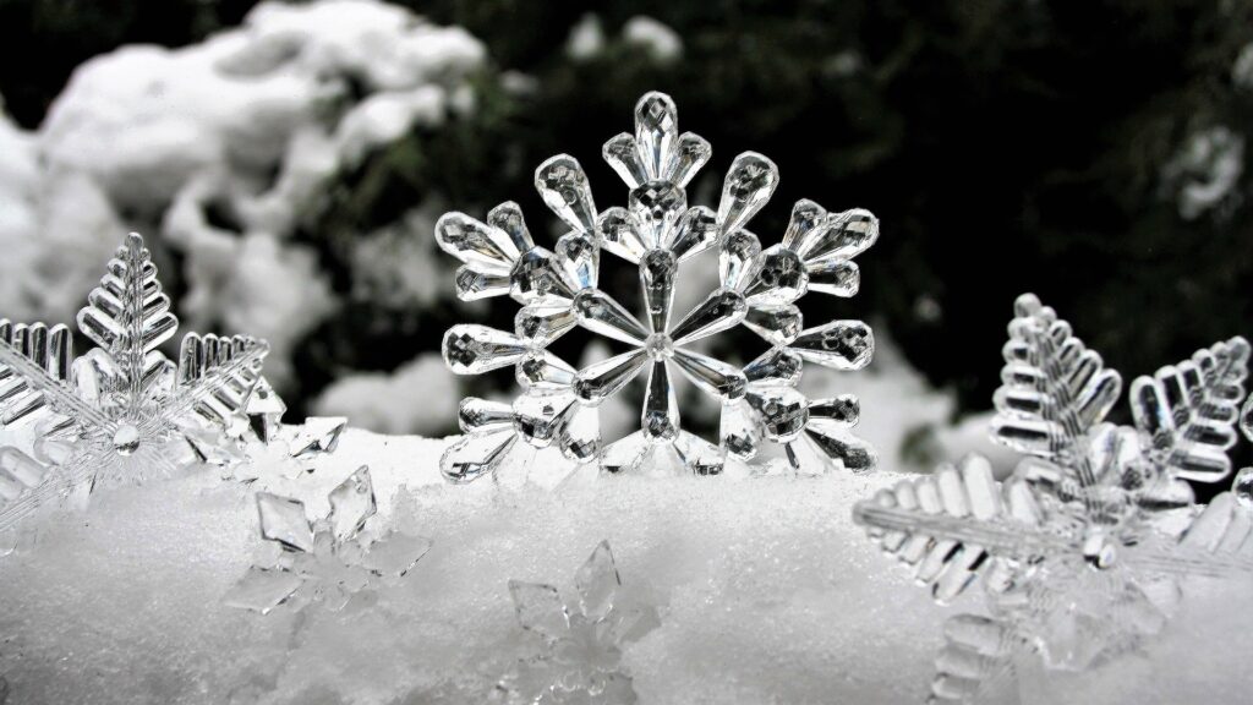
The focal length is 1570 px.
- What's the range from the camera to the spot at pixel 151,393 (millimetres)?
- About 379mm from the camera.
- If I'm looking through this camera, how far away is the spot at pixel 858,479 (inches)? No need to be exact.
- 14in, roughly.
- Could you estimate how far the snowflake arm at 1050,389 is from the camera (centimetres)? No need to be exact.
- That's 31cm.
